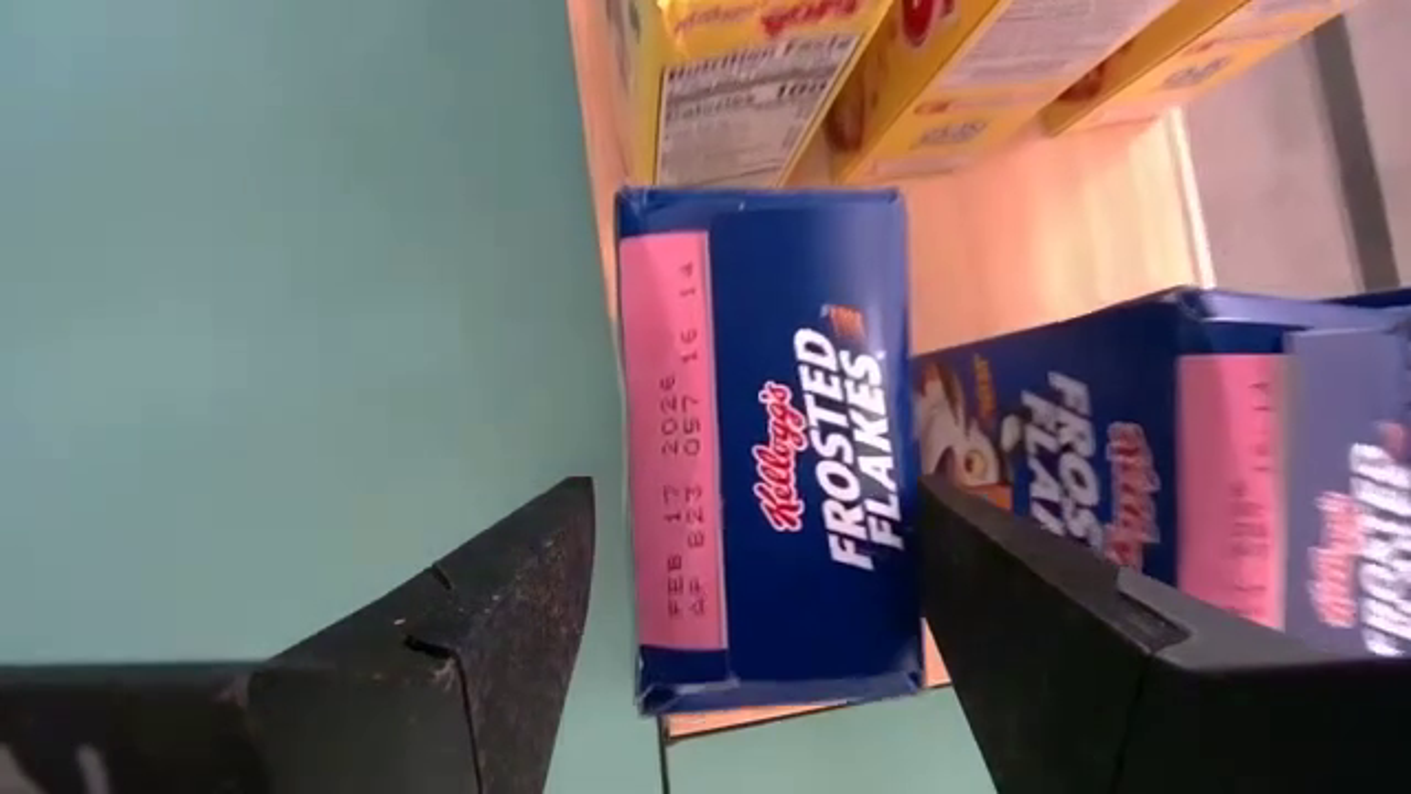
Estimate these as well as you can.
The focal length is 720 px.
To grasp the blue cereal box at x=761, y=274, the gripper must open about 3.9 centimeters.
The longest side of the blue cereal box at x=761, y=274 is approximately 6.8 centimeters.
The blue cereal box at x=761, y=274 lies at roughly 9.6 centimeters from the camera.
